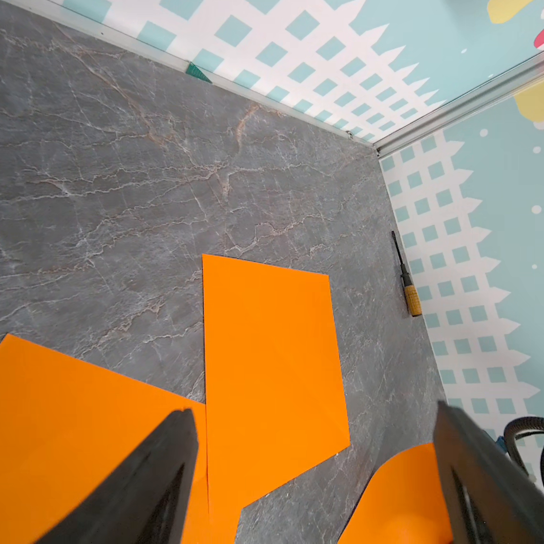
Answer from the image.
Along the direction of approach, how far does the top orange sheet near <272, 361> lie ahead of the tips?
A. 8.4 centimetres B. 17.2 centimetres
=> B
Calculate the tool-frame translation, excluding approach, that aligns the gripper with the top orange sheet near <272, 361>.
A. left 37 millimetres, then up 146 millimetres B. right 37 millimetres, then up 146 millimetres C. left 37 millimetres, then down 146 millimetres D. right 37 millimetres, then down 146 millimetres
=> C
